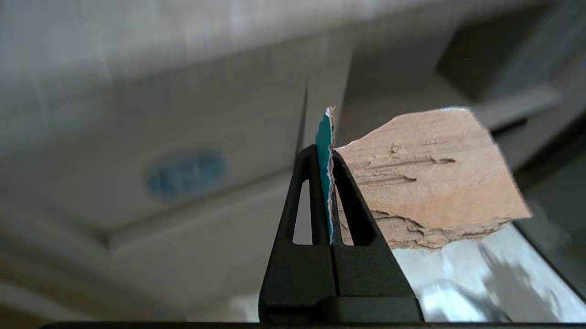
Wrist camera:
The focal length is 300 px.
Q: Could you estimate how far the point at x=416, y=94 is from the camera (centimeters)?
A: Maybe 77.8 centimeters.
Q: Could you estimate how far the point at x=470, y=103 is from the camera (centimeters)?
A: Roughly 75.9 centimeters from the viewpoint.
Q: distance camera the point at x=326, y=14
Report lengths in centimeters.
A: Estimated at 21.9 centimeters.
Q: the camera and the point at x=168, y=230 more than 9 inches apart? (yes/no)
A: yes
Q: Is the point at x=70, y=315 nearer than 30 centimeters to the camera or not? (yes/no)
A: no
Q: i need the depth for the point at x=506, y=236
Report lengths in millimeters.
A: It's roughly 1022 millimeters from the lens.
